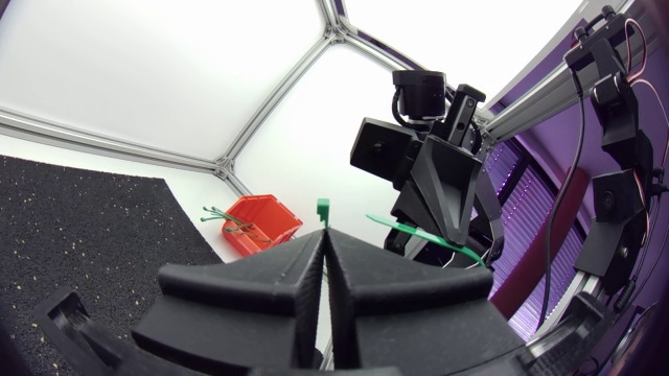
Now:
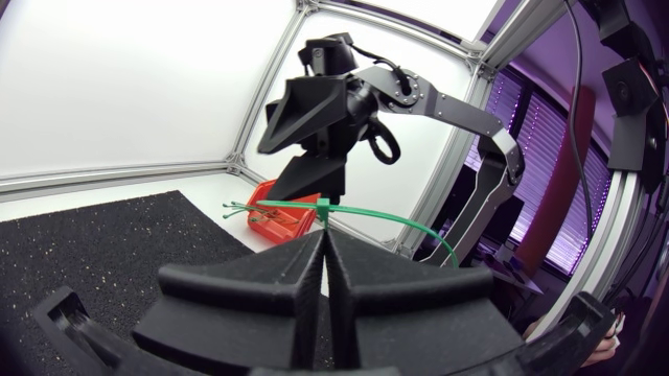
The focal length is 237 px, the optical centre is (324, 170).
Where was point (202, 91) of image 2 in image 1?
[212, 90]
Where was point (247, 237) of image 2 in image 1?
[218, 244]
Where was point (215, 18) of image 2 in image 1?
[245, 23]
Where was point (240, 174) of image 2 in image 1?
[226, 180]
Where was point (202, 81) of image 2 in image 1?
[214, 81]
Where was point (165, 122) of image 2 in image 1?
[169, 110]
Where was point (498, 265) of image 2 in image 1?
hidden
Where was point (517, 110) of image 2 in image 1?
[509, 180]
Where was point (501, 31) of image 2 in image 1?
[511, 106]
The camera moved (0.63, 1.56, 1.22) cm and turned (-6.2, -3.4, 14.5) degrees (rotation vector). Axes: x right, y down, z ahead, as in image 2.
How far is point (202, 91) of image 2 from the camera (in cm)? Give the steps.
In image 1: (212, 90)
Lens distortion: too large to triangulate
Depth ≈ 63.1 cm
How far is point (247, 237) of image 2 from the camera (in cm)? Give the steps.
In image 1: (218, 244)
Lens distortion: too large to triangulate
Depth ≈ 54.4 cm
